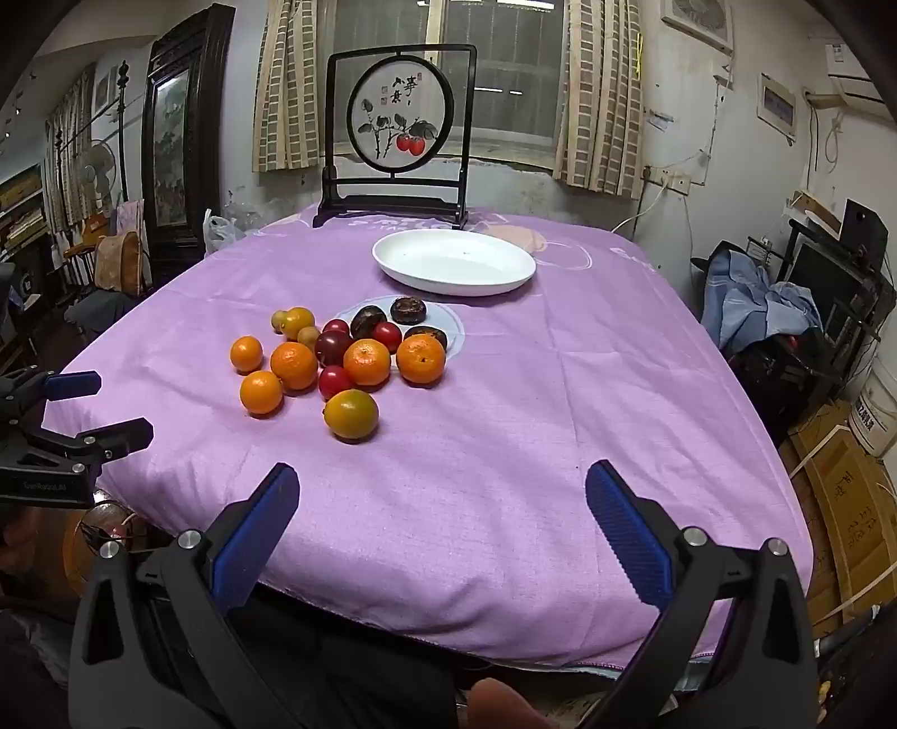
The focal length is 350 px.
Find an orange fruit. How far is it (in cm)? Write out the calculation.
Pixel: (421, 355)
Opposite edges: (396, 359), (445, 359)
Size in the image = 445 - 396 = 49 px
Real size: about 4.3 cm
Distance = focal length * real size / size in the image = 350 * 4.3 / 49 = 30.7 cm
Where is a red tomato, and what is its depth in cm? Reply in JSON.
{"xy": [334, 378], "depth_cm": 28.2}
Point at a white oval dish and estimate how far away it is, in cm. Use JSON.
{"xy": [440, 262], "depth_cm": 56.2}
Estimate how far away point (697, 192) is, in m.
1.02
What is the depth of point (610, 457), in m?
0.25
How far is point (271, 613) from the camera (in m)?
0.30
